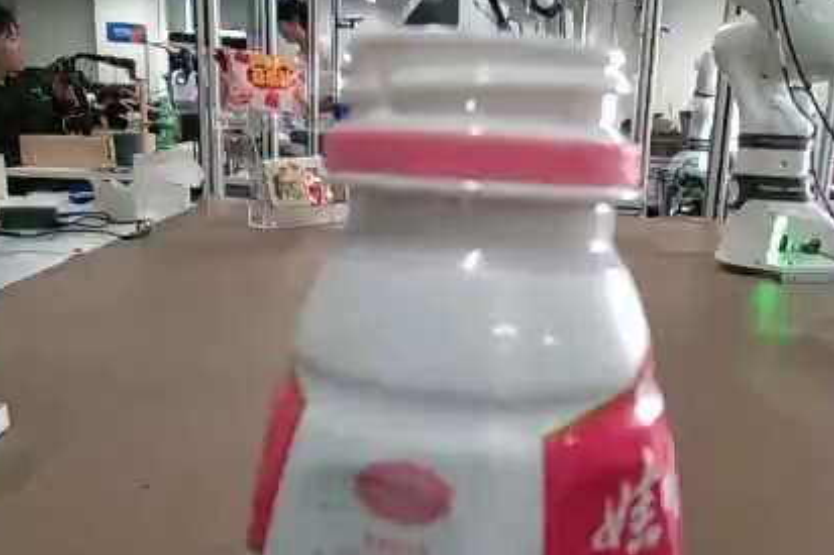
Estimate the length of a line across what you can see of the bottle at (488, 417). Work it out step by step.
True size ~ 4.8 cm
Endpoints: (272, 408), (669, 426)
Apparent size = sqrt((669 - 272)**2 + (426 - 408)**2) = 397 px
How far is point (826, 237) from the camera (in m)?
1.207
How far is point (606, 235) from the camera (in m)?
0.099
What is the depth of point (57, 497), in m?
0.403
